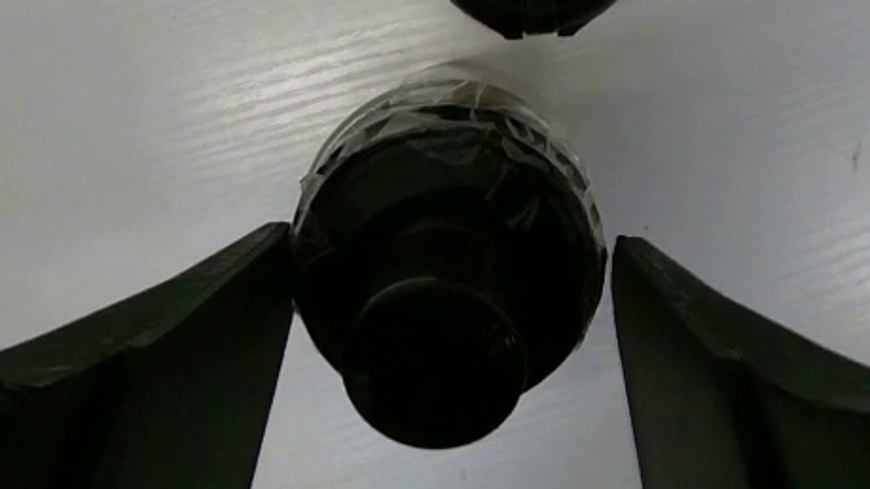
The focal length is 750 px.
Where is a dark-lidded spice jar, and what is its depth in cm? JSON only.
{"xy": [442, 253], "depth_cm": 11.3}
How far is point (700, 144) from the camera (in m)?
0.234
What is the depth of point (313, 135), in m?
0.235
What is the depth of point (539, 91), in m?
0.232
